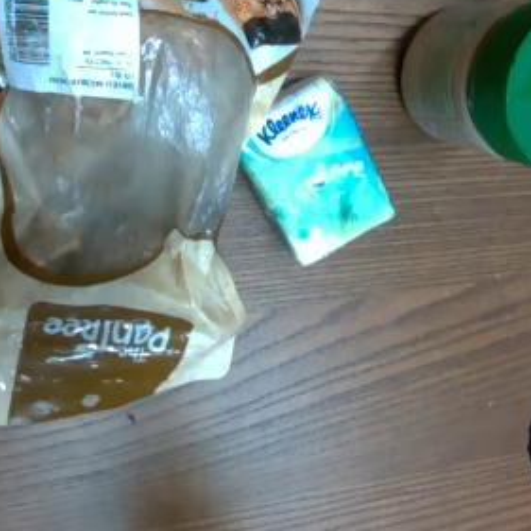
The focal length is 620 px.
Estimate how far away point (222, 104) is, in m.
0.246
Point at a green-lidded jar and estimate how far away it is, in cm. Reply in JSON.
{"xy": [526, 74], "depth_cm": 22.7}
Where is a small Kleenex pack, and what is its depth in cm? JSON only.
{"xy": [307, 163], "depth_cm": 27.5}
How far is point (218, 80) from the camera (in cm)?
24.3
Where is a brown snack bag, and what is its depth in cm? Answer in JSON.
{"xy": [118, 48], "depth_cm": 22.0}
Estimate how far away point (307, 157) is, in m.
0.274
